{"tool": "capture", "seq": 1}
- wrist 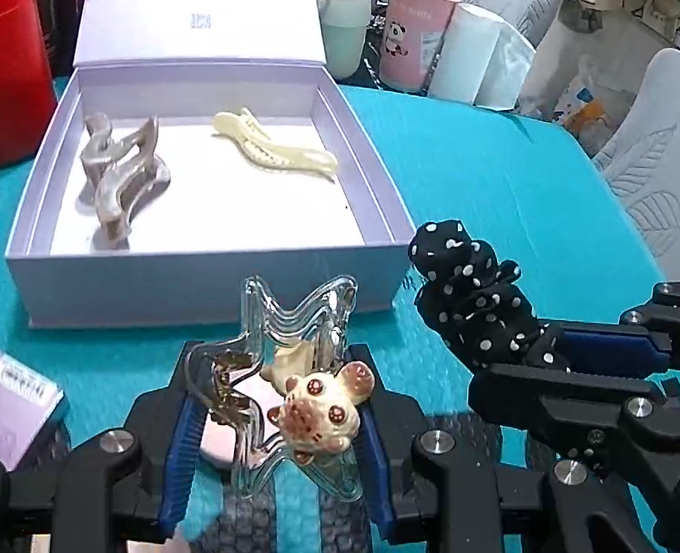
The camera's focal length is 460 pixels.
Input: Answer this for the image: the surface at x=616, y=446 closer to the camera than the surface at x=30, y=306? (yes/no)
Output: Yes.
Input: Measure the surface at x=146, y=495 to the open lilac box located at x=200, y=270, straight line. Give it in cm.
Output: 15.8 cm.
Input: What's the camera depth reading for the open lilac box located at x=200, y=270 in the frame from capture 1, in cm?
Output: 21.7 cm.
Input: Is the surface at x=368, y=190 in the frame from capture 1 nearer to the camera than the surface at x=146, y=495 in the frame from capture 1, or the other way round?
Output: The surface at x=146, y=495 in the frame from capture 1.
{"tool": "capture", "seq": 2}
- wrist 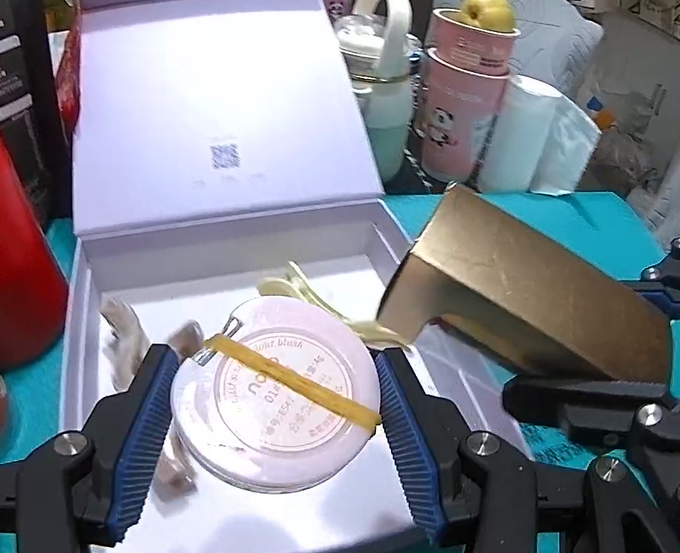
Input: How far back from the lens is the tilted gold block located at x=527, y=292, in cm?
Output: 12.5 cm.
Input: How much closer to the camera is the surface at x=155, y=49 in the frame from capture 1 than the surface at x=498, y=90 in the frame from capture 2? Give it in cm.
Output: 7.6 cm.
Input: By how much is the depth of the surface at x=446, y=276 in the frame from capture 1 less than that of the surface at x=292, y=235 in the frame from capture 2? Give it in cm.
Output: 19.8 cm.
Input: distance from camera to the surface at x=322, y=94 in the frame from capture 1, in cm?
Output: 38.1 cm.
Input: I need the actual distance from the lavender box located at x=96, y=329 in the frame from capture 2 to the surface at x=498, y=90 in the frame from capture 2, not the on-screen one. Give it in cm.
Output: 40.8 cm.
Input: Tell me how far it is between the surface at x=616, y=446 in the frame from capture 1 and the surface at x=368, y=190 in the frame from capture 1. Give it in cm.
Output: 24.6 cm.
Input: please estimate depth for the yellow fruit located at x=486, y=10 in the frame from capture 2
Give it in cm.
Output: 35.0 cm.
